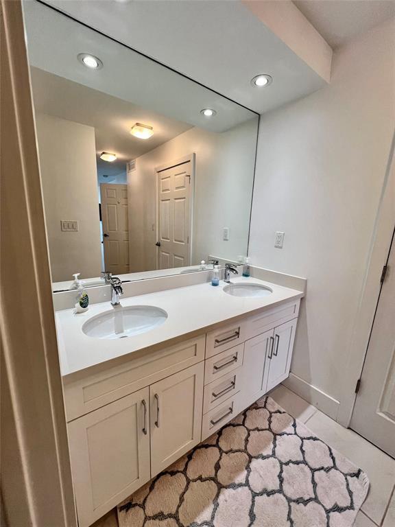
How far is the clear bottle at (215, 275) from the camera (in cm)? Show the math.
Edges: (216, 265), (215, 286)
Actual size ~ 16.9 cm
Apparent size = sqrt((216 - 215)**2 + (286 - 265)**2) = 21 px
Focal length ~ 210 px
Depth = focal length * actual size / apparent size = 210 * 16.9 / 21 = 169.0 cm
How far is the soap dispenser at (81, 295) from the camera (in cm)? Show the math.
Edges: (77, 273), (82, 312)
Actual size ~ 21.4 cm
Apparent size = sqrt((82 - 77)**2 + (312 - 273)**2) = 39 px
Depth = focal length * actual size / apparent size = 210 * 21.4 / 39 = 115.2 cm
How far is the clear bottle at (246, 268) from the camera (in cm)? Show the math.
Edges: (246, 256), (246, 277)
Actual size ~ 19.0 cm
Apparent size = 277 - 256 = 21 px
Depth = focal length * actual size / apparent size = 210 * 19.0 / 21 = 190.0 cm
